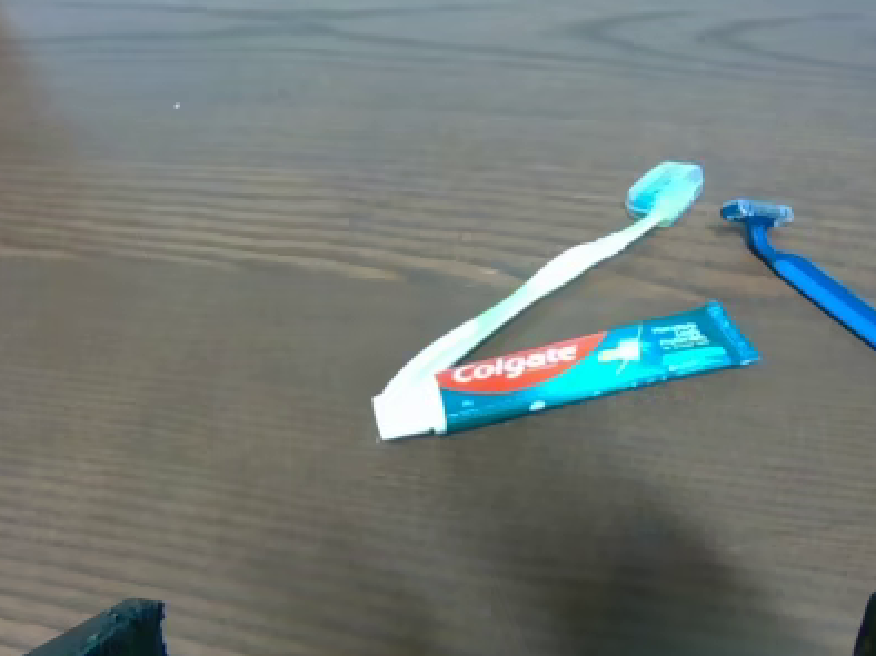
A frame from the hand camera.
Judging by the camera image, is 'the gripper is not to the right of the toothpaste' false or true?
true
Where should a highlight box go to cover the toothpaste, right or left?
right
